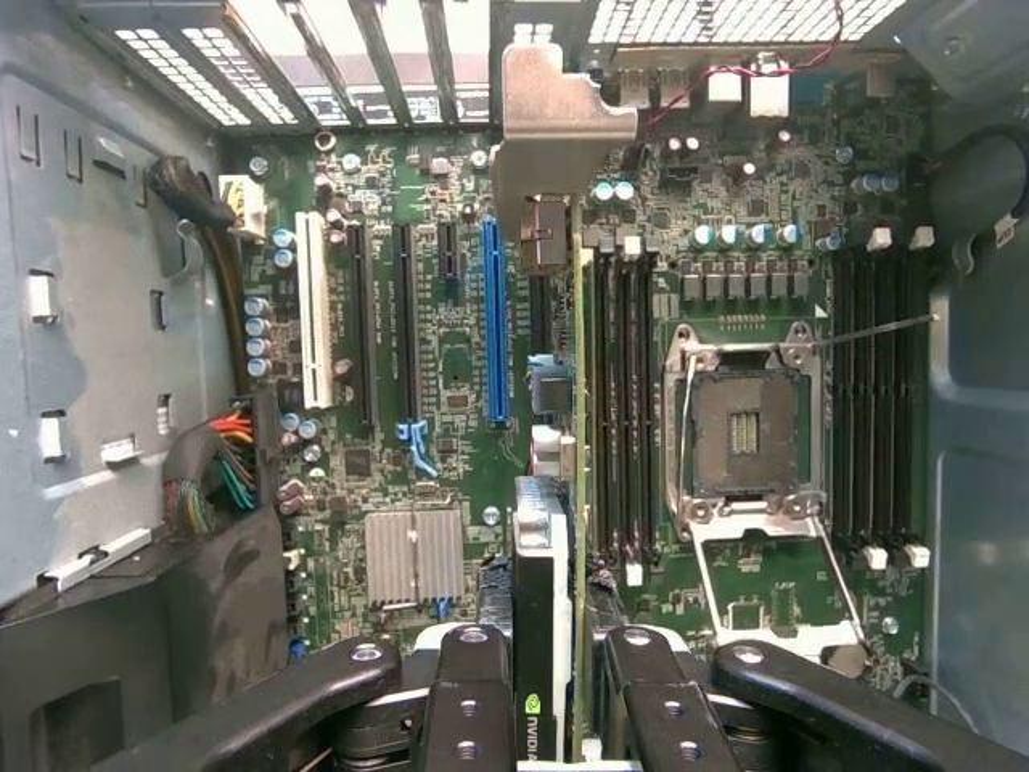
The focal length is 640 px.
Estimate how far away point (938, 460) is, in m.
0.298
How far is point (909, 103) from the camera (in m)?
0.293
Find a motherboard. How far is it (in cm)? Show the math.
Location: (742, 237)
Endpoints: (276, 388), (924, 382)
Size in the image = sqrt((924 - 276)^2 + (388 - 382)^2) = 648 px
True size: about 30.7 cm
Distance = focal length * true size / size in the image = 640 * 30.7 / 648 = 30.3 cm
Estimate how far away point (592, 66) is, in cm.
26.5
